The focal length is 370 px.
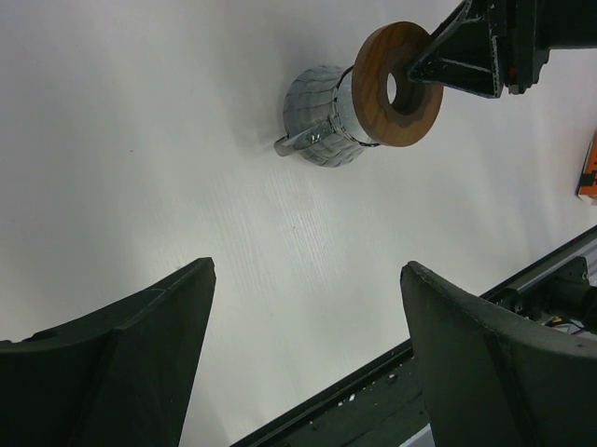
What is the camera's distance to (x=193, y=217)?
0.370 meters

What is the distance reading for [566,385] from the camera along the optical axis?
0.175 ft

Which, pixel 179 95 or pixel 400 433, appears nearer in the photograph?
pixel 179 95

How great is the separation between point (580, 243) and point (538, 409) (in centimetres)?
76.2

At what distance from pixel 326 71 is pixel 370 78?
0.342 feet

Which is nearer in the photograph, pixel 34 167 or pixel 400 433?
pixel 34 167

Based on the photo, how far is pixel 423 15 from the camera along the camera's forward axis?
46.0 centimetres

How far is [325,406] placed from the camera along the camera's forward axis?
1.522ft

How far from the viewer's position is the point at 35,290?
32.0 centimetres

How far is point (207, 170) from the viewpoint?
0.371 meters

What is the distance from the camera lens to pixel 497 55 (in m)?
0.242

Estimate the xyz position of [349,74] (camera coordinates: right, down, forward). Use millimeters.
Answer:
(39, -129, 311)

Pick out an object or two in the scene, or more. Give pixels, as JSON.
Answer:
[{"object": "thin bright band", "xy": [343, 103]}]

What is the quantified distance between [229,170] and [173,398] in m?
0.297

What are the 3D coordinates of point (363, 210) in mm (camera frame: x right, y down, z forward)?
(75, -16, 455)

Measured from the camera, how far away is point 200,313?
13.2 cm

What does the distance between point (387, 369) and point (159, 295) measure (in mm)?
464

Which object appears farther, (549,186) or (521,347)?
(549,186)
